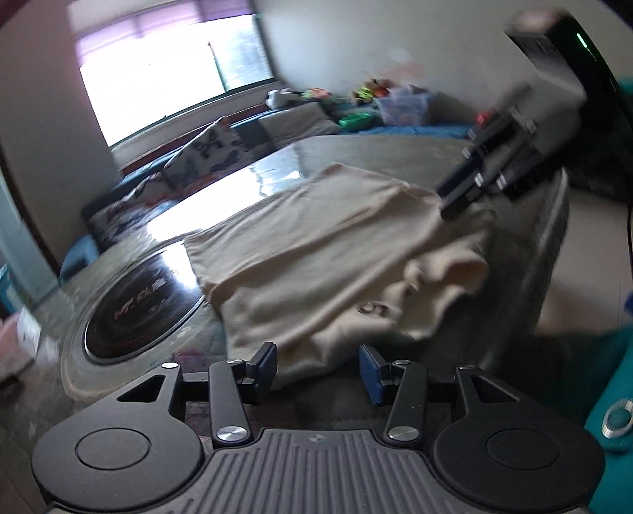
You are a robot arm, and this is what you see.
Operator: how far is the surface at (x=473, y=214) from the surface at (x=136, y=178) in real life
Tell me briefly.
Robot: 212 cm
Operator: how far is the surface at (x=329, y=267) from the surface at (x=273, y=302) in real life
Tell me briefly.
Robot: 6 cm
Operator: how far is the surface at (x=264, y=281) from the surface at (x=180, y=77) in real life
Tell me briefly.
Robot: 313 cm
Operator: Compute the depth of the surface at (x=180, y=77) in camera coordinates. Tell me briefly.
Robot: About 222 cm.
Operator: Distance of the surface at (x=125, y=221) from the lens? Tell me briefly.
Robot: 155 cm.
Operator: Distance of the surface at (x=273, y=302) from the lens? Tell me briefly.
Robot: 22 cm, roughly.
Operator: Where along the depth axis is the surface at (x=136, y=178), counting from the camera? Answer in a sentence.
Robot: It's 169 cm away.
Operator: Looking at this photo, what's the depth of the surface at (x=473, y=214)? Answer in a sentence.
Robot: I'd say 24 cm.
